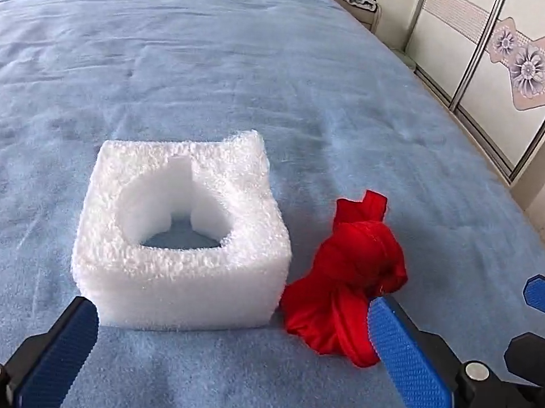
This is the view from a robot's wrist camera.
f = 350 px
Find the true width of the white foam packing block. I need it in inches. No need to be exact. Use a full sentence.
From the image, the width of the white foam packing block is estimated at 3 inches.
